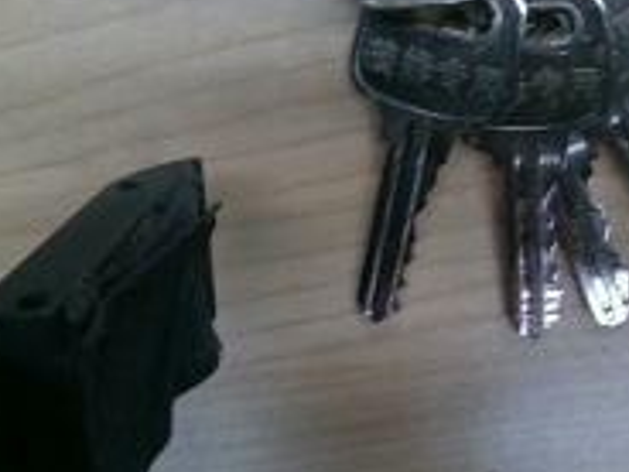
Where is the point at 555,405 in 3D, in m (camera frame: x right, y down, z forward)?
(0.038, 0.027, 0.116)

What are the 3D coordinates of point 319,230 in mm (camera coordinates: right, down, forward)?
(1, -1, 112)

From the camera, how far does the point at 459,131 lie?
104 millimetres

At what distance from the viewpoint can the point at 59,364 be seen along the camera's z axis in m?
0.068

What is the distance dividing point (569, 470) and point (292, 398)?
0.046 meters

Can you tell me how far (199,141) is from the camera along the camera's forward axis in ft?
0.363

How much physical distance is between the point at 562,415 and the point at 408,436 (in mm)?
25

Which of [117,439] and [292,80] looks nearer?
[117,439]

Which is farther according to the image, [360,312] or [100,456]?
[360,312]

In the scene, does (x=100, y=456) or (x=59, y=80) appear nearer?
(x=100, y=456)

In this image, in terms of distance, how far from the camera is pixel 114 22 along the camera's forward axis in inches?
4.25

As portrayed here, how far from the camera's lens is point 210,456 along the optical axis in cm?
12.2

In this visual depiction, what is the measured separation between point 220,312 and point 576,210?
56 millimetres

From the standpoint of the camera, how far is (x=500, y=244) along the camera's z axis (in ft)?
0.363

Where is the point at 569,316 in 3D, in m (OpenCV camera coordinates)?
(0.040, 0.013, 0.112)

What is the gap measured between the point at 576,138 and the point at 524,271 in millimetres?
22

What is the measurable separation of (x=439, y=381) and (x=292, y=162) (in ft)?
0.134

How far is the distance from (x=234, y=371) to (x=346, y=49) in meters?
0.052

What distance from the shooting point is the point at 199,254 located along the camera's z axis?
93mm

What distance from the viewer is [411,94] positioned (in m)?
0.103

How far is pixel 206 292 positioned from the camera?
0.105 metres
